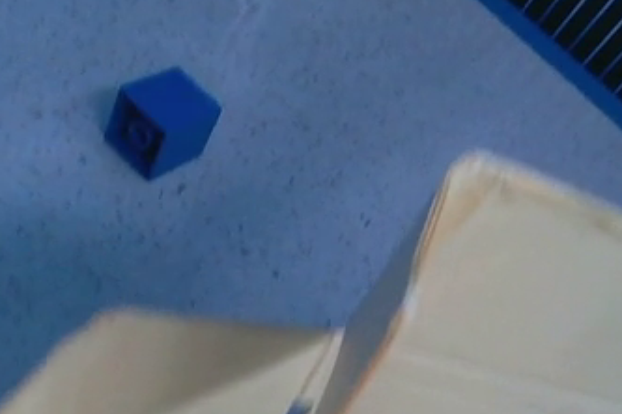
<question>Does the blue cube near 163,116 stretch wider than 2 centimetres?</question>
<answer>Yes.</answer>
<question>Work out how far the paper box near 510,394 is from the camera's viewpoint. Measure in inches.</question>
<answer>5.5</answer>
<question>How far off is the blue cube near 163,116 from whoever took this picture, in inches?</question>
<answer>12.7</answer>
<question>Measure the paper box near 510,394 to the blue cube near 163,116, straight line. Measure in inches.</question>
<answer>9.0</answer>
